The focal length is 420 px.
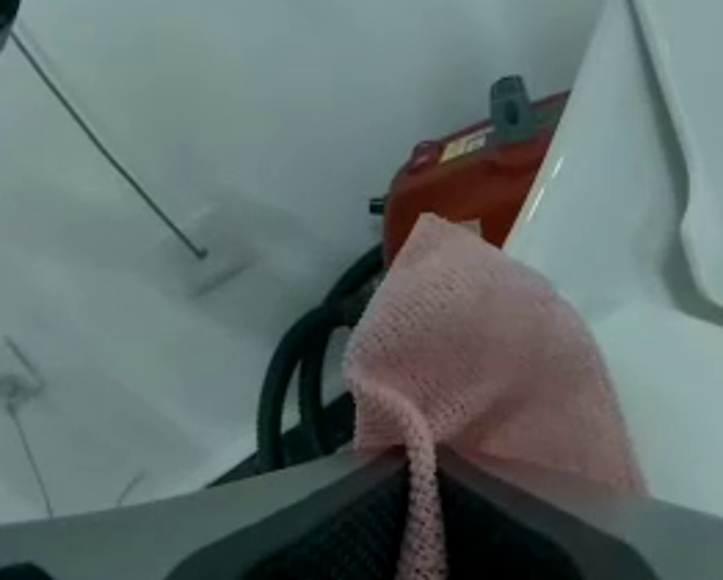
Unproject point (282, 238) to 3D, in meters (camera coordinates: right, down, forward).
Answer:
(-0.110, -0.070, 0.575)

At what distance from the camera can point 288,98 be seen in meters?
0.524

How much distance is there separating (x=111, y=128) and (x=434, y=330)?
0.521m

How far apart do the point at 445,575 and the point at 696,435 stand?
2.87 inches

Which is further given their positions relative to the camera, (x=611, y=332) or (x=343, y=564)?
(x=611, y=332)

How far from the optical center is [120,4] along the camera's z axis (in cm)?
41.6

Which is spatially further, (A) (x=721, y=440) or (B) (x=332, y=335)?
(B) (x=332, y=335)

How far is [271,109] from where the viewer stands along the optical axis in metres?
0.521

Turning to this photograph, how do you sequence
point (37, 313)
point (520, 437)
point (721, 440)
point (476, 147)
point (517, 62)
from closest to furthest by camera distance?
point (721, 440) < point (520, 437) < point (476, 147) < point (37, 313) < point (517, 62)

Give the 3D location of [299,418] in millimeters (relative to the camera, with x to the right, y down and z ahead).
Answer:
(-90, 184, 595)

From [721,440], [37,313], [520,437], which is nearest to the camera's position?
[721,440]

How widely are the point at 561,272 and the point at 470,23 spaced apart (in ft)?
2.033

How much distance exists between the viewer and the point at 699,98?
0.331 ft

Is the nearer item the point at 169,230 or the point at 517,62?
the point at 169,230

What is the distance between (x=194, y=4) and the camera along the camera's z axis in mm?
448

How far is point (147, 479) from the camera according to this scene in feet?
1.949

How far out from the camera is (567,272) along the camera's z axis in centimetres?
13.3

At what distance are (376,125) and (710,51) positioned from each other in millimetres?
520

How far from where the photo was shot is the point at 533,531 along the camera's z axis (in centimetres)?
6.8

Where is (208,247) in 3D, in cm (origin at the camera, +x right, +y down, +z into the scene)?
(-20.4, -5.4, 54.3)

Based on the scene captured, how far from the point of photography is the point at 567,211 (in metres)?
0.133

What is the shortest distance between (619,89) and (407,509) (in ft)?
0.495

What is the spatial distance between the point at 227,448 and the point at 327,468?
1.950ft
